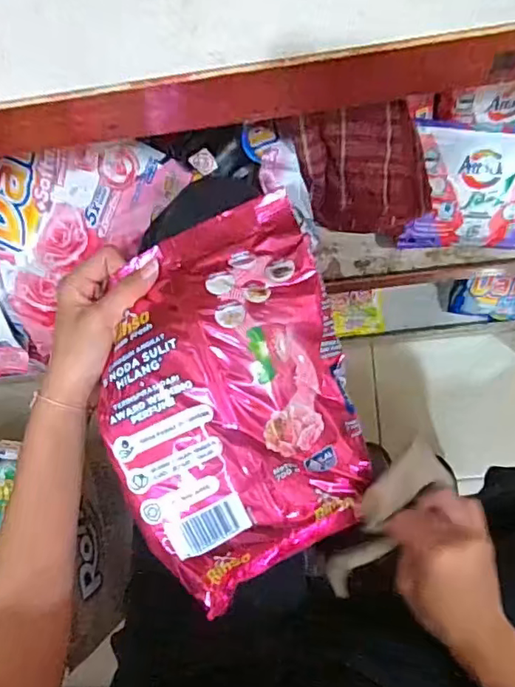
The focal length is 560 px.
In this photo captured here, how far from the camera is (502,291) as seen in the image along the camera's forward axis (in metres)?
0.85

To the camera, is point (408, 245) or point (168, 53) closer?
point (168, 53)

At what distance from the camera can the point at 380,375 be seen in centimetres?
103.5

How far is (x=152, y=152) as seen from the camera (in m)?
0.54

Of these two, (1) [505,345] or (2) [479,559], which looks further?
(1) [505,345]

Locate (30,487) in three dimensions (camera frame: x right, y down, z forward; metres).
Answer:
(-0.156, 0.101, 0.368)

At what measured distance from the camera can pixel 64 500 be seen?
0.38 m

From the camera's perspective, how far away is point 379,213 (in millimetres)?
566

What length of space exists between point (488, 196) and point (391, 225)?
0.09 metres

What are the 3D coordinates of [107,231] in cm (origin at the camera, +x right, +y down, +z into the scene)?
(-13.8, -9.6, 53.9)

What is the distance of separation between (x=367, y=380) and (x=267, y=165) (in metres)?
0.56

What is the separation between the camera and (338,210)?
0.58m

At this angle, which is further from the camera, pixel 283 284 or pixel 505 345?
pixel 505 345

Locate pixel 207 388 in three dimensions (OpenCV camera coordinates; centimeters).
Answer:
(-3.3, 3.3, 37.3)

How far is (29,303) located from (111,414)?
0.25 meters

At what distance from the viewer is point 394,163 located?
0.55 metres

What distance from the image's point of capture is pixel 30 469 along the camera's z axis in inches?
14.69

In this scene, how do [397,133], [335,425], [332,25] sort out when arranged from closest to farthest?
[332,25] → [335,425] → [397,133]

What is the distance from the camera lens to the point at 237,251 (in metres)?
0.41

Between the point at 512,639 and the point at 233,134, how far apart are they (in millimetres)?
472

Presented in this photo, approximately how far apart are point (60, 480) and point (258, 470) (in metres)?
0.14

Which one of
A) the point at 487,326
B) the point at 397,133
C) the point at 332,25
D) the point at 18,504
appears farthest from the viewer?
the point at 487,326

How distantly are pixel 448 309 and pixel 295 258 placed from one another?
0.61m
